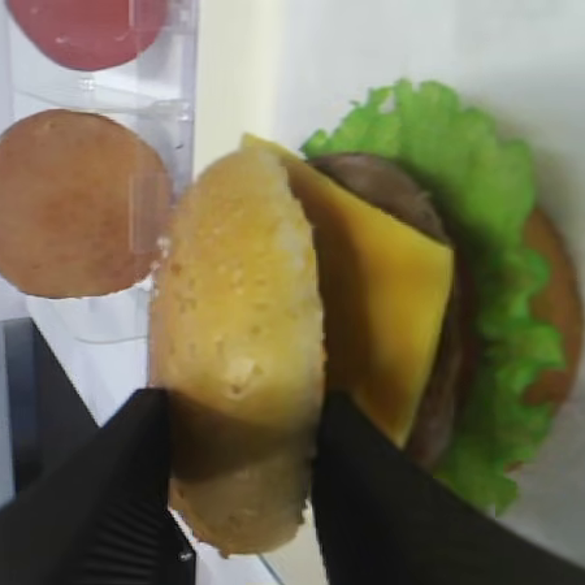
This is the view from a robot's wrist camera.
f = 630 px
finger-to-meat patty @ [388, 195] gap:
56 mm
